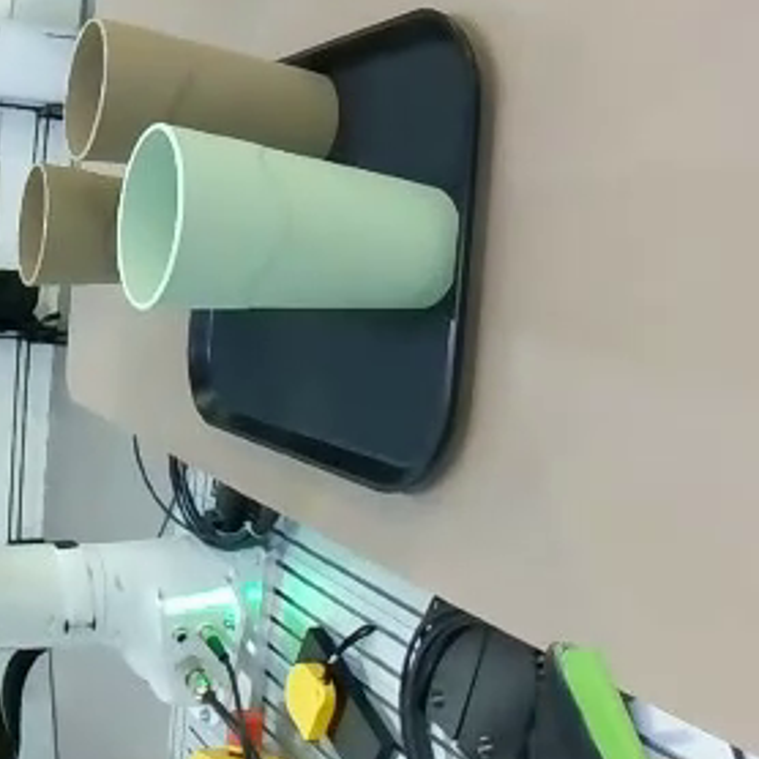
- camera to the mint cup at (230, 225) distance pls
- 42.5 centimetres
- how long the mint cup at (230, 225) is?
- 17.1 centimetres
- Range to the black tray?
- 60.1 centimetres
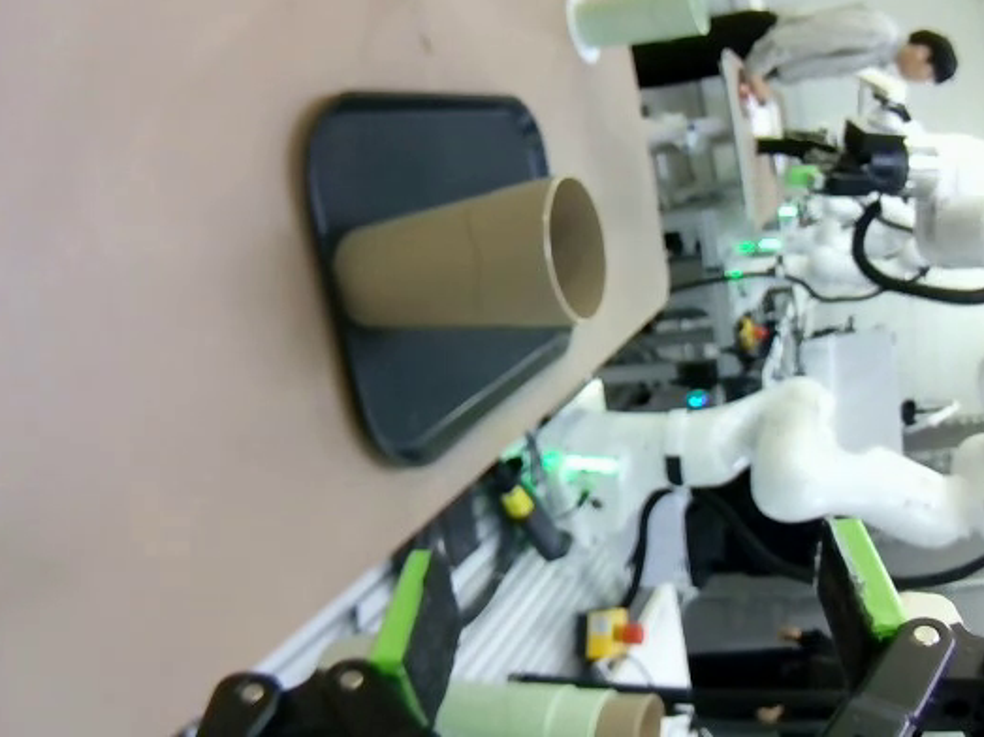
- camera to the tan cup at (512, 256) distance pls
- 35.1 centimetres
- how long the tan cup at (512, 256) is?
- 16.8 centimetres
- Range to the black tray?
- 47.7 centimetres
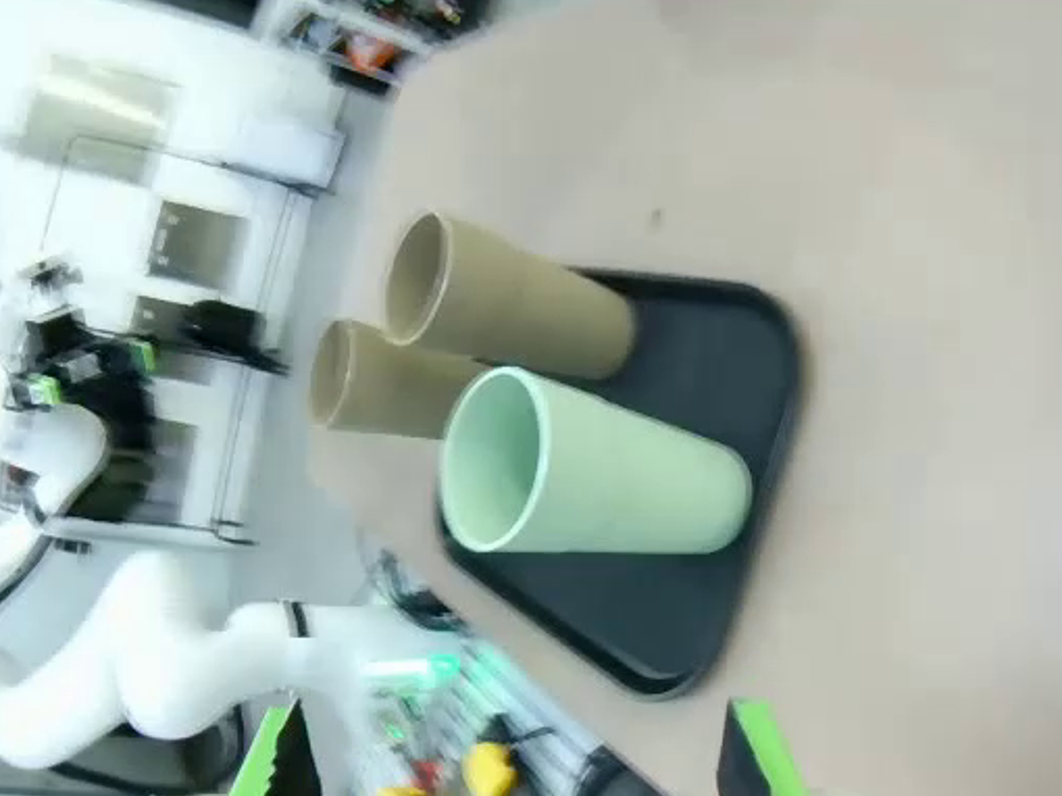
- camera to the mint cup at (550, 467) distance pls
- 31.9 centimetres
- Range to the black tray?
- 44.8 centimetres
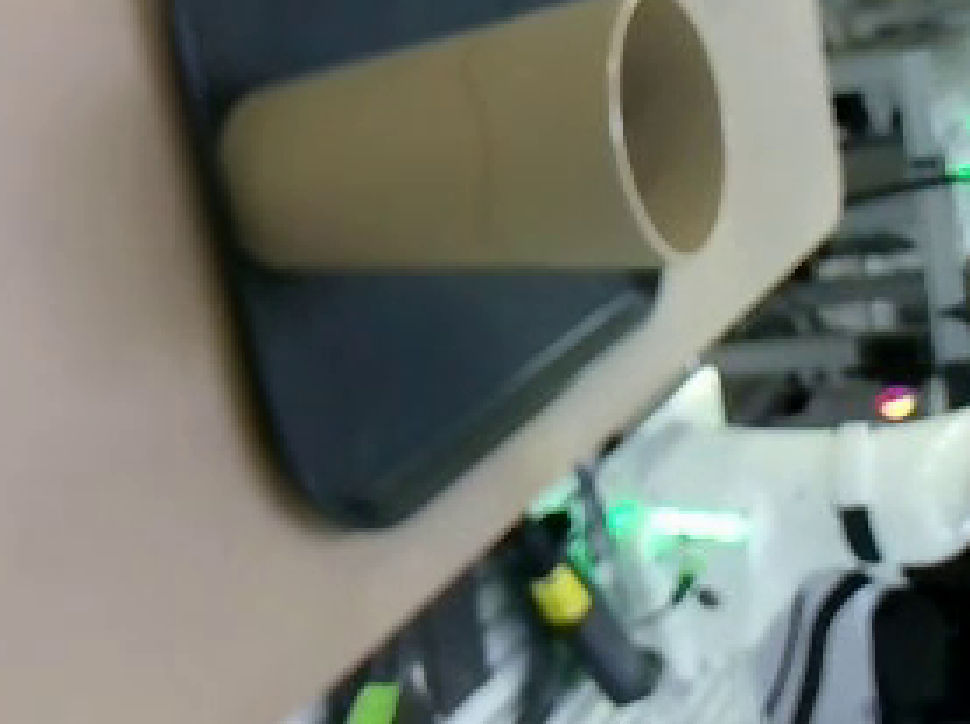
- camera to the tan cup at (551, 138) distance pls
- 35.1 centimetres
